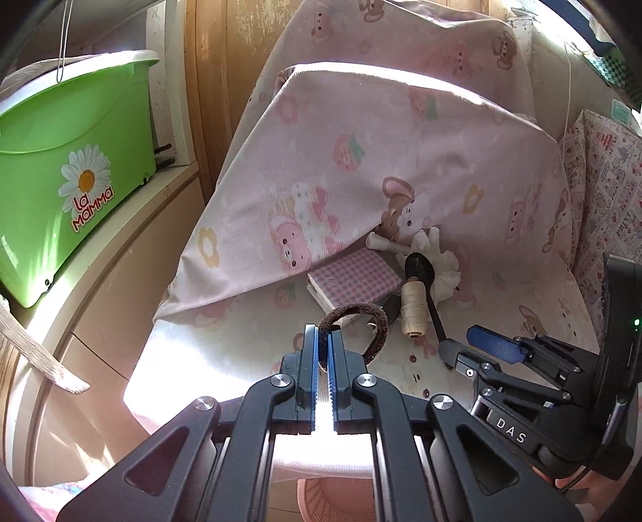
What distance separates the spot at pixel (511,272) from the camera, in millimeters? 264 mm
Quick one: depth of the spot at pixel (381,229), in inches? 9.7 in
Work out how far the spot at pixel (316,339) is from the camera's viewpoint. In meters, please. 0.109 m
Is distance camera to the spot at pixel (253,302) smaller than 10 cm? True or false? false
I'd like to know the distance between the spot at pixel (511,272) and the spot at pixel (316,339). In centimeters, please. 30.9 cm
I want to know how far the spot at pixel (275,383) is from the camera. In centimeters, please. 7.8 cm
